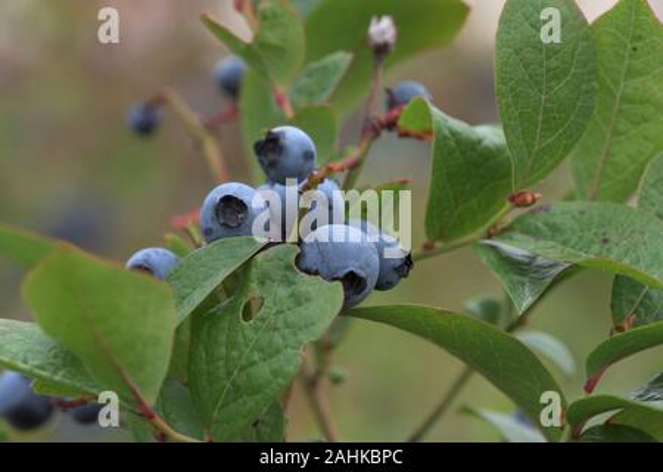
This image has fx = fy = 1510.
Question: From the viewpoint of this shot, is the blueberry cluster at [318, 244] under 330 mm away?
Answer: Yep

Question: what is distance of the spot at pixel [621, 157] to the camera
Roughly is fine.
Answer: About 279 mm

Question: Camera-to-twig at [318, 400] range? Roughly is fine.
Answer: About 324 mm

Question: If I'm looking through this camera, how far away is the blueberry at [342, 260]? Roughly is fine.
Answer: About 238 mm

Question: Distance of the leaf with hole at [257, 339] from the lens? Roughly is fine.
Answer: About 233 mm

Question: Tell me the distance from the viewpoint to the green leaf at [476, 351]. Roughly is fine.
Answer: About 249 mm

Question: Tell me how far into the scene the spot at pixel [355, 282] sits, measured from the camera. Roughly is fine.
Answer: About 242 mm

